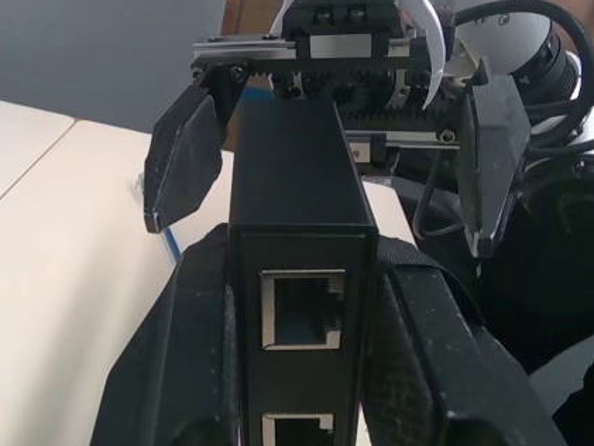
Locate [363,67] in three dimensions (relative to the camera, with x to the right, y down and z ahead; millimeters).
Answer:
(21, -49, 176)

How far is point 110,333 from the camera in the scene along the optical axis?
0.36 metres

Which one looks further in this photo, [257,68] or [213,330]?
[257,68]

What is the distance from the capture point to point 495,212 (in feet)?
0.38

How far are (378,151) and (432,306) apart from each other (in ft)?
0.37

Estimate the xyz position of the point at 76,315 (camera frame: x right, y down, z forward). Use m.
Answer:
(-0.149, 0.063, 0.366)

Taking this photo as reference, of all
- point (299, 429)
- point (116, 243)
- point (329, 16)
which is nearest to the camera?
point (299, 429)

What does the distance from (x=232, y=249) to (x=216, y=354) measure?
17 mm

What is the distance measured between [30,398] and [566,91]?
0.33 meters

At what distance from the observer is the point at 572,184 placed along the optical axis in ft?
1.10

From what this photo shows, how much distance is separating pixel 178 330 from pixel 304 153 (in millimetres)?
43

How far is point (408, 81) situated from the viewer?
0.590ft

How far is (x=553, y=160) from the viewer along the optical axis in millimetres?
327

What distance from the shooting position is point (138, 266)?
1.414ft

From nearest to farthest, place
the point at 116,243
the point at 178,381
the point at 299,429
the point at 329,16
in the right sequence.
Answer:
the point at 178,381 → the point at 299,429 → the point at 329,16 → the point at 116,243

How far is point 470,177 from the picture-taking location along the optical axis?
12.9 cm

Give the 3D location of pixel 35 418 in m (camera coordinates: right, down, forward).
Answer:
(-0.141, 0.106, 0.291)

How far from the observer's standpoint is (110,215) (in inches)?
18.97

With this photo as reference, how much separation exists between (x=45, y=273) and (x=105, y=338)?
0.262ft

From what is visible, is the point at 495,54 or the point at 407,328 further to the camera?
the point at 495,54

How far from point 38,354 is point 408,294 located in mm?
315

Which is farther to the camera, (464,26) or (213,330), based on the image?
(464,26)

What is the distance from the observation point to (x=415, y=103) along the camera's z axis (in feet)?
0.60
